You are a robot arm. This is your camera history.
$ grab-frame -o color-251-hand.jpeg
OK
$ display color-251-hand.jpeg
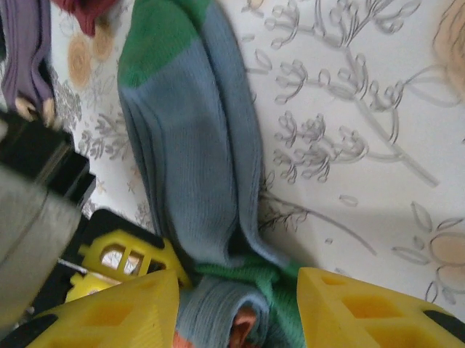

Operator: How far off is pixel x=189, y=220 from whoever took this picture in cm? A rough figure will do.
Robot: about 14 cm
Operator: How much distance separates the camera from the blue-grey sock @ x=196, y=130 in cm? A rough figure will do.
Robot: about 14 cm
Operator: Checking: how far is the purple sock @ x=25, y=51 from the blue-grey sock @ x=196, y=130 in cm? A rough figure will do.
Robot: about 24 cm
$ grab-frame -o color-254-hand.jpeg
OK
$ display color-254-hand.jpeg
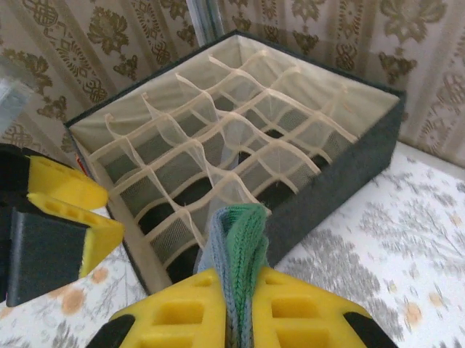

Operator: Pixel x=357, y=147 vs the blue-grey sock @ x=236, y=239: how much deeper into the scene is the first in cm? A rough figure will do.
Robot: about 19 cm
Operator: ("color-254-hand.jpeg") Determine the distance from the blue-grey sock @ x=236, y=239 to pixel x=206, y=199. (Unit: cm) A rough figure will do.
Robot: about 21 cm
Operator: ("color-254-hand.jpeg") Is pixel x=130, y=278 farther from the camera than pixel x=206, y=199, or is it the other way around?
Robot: pixel x=130, y=278
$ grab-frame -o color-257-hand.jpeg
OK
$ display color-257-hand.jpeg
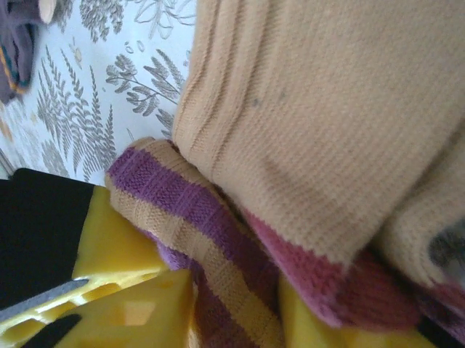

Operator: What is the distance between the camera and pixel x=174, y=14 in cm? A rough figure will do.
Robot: about 11 cm
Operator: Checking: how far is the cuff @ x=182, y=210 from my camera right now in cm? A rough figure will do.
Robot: about 9 cm
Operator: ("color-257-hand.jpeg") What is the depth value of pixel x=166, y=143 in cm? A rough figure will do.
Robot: about 11 cm
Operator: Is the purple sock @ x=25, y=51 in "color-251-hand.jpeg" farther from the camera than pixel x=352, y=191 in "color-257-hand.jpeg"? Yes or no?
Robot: yes
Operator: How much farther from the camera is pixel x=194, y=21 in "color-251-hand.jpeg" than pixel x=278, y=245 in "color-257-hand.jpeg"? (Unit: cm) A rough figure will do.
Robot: 6 cm
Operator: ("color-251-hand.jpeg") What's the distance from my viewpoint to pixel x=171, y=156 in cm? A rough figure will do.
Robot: about 15 cm
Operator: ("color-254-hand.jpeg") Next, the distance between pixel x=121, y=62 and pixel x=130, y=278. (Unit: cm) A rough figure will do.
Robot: about 37 cm
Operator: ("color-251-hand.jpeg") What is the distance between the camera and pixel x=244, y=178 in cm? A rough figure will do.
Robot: about 13 cm
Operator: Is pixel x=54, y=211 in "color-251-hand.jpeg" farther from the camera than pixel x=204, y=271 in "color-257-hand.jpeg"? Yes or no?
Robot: no
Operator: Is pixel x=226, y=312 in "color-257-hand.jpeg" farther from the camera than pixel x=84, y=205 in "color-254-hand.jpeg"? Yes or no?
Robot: no
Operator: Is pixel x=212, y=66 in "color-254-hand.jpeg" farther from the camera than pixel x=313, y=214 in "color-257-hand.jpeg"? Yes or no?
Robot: yes
